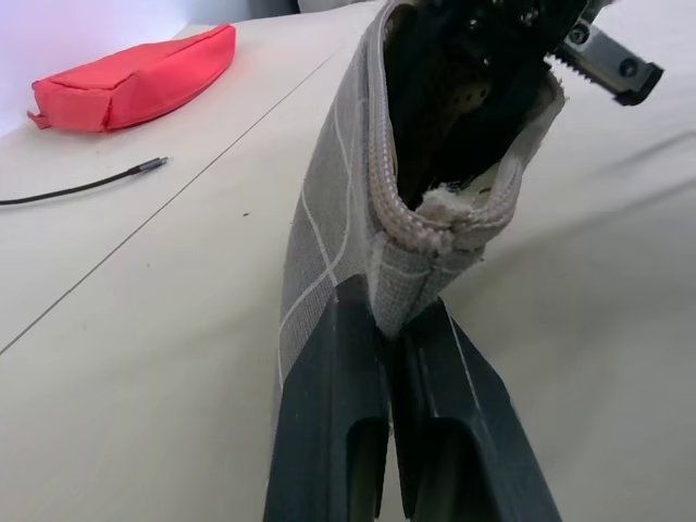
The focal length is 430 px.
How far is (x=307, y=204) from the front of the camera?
139 millimetres

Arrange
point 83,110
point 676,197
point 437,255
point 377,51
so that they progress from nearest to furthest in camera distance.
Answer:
point 437,255 → point 377,51 → point 676,197 → point 83,110

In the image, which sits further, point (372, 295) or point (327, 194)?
point (327, 194)

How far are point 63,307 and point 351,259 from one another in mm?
242

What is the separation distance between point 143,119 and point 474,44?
422 mm

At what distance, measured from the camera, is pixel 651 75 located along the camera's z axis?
0.15m

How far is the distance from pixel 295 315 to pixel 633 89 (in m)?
0.14

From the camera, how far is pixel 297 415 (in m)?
0.06

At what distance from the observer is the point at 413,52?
13.4 centimetres

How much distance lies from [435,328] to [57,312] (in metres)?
0.27

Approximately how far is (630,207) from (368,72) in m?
0.20

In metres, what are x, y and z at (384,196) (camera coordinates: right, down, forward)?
(0.006, -0.010, 0.065)

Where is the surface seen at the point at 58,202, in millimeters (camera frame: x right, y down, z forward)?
(-253, -52, 371)

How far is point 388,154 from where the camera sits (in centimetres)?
7.3

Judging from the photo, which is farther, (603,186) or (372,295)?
(603,186)

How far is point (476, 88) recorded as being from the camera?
14.2 cm

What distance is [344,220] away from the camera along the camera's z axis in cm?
11.2

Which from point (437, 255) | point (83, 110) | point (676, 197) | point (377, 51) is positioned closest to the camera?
point (437, 255)

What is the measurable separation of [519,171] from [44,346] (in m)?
0.27

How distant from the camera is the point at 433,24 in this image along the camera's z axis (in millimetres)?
130

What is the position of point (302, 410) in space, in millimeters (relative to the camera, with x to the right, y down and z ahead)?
(-6, 21, 61)

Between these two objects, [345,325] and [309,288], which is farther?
[309,288]

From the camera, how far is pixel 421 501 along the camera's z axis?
0.211 ft
